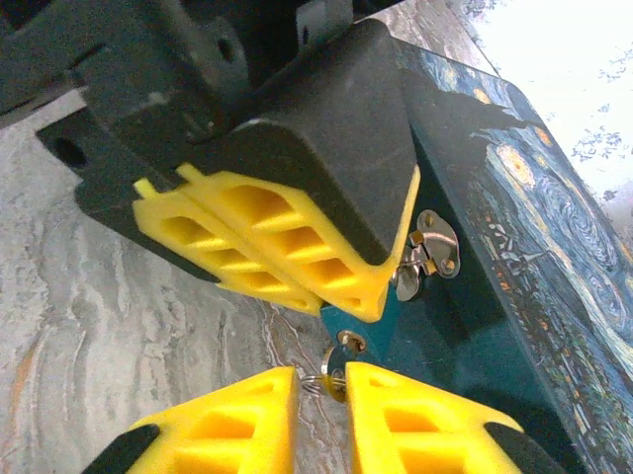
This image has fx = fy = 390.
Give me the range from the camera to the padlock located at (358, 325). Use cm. 10.0 centimetres
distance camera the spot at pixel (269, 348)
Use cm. 14.5 centimetres
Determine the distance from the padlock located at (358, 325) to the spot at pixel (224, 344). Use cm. 5.8 centimetres
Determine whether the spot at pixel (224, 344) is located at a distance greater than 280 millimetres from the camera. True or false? false
